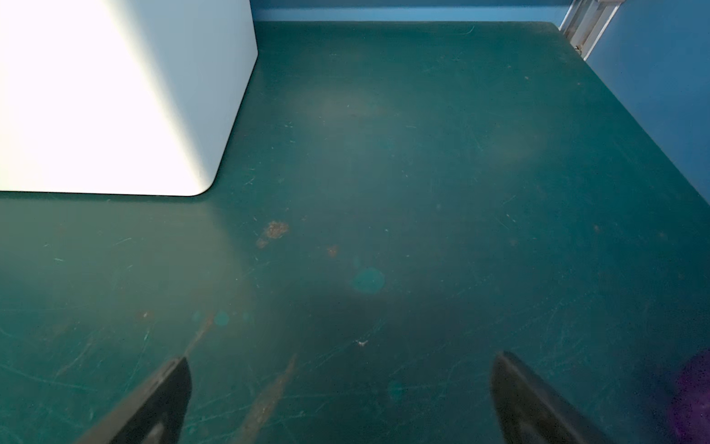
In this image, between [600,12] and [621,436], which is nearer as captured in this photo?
[621,436]

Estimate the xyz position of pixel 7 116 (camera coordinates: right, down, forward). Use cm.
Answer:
(-19.0, -5.4, 14.9)

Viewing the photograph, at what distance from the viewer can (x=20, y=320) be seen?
0.162 metres

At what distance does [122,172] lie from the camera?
0.614ft

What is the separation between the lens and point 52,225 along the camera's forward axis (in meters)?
0.194

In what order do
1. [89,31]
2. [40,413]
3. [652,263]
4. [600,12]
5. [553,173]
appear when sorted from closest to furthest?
1. [89,31]
2. [40,413]
3. [652,263]
4. [553,173]
5. [600,12]

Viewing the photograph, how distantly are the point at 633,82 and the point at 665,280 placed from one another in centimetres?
24.4

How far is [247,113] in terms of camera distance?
0.268 metres

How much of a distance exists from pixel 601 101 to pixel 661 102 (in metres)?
0.069

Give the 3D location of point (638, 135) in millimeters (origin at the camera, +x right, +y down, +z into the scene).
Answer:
(235, -68, 270)

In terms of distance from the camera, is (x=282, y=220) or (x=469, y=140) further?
(x=469, y=140)

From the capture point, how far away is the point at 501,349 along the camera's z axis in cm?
17.3

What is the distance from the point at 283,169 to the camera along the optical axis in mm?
233

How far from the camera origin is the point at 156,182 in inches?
7.76

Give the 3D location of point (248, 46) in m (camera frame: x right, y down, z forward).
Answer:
(-0.105, -0.162, 0.284)

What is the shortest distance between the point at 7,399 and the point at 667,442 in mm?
307

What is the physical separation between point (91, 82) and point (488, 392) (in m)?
0.241

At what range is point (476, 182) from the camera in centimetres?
23.4

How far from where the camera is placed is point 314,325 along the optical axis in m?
0.173

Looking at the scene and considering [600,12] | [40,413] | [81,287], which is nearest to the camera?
[40,413]

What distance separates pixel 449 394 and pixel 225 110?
23.0cm

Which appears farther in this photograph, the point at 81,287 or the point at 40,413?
the point at 81,287

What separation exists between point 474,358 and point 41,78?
252mm
